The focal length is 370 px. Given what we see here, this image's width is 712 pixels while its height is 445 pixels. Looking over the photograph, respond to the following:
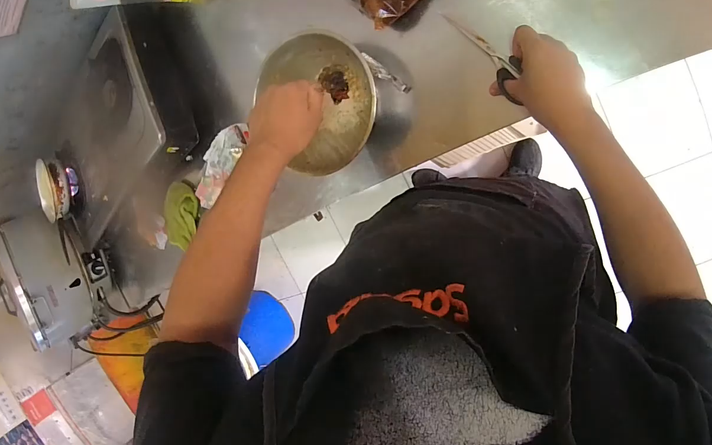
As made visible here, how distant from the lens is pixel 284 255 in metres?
1.781

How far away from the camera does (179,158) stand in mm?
689

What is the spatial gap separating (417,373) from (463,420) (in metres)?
0.044

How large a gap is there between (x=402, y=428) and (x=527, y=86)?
0.346 metres

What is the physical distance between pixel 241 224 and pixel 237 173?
0.064 meters

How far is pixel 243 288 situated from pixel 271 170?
13.1 centimetres

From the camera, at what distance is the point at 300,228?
1.655 metres

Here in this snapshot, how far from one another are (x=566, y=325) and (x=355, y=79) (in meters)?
0.433

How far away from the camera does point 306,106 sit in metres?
0.418

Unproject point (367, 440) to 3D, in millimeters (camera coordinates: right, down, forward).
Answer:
(6, 118, 173)

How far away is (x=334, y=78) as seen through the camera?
0.513 m

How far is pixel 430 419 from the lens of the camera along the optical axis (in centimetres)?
17.7

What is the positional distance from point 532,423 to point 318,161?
42.4cm

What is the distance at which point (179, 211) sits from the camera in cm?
70.8

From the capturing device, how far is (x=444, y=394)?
0.626ft

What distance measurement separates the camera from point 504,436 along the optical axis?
15.6cm

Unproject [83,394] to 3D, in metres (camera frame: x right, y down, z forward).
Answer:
(-2.154, 1.303, 2.009)

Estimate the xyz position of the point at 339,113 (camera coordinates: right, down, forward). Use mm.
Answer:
(-25, -162, 525)
